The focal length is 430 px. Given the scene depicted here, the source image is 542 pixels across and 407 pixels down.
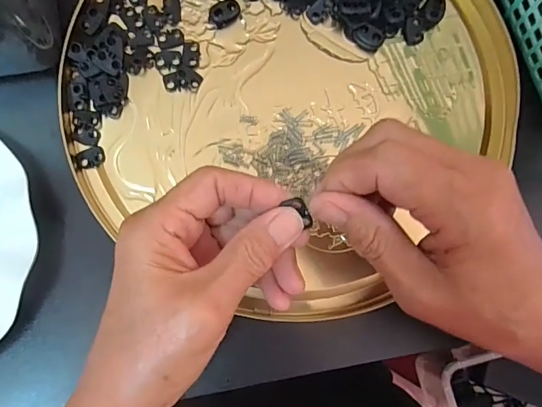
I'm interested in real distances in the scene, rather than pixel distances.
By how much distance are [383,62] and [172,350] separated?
23.8cm

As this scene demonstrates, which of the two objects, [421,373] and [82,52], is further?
[421,373]

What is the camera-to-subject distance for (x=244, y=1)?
304 millimetres

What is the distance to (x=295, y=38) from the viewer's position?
303 millimetres

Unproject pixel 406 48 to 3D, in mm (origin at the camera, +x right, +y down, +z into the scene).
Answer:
(94, -109, 310)

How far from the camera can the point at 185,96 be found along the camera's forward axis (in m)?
0.289

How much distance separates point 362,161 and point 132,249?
105mm

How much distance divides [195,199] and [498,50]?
0.248 meters

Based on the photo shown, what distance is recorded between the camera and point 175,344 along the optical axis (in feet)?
0.578

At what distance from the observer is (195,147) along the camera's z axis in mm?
285

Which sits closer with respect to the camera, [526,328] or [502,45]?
[526,328]

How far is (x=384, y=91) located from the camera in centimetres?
30.4

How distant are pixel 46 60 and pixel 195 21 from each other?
0.337 ft

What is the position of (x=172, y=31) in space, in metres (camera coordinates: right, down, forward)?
(-0.069, -0.119, 0.295)

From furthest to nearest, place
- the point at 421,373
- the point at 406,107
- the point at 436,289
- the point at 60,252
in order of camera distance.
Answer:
the point at 421,373 → the point at 406,107 → the point at 60,252 → the point at 436,289

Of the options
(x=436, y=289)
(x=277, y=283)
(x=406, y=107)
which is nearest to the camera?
(x=436, y=289)

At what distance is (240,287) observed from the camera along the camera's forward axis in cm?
18.6

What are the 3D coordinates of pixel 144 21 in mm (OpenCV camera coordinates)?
(-88, -126, 294)

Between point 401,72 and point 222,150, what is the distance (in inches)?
5.38

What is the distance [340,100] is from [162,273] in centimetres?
18.1

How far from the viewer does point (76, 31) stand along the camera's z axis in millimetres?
279

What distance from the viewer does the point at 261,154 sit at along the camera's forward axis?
0.945ft

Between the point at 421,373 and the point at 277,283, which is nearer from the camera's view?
the point at 277,283
